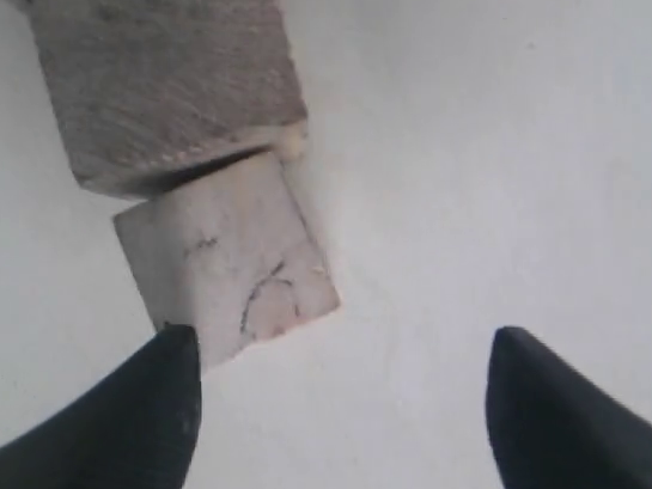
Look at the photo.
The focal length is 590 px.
depth of the smallest cube near (227, 266)
Reply in plain English.
Seen from the camera, the smallest cube near (227, 266) lies at a depth of 12.8 cm.

Estimate how far from the lens pixel (518, 165) is. Reply in plain English.
Pixel (518, 165) appears at a camera distance of 17.2 cm.

How far away does pixel (22, 170) sit from the point where this was shot? Reply in plain English.
The distance between the lens and pixel (22, 170) is 16.9 cm.

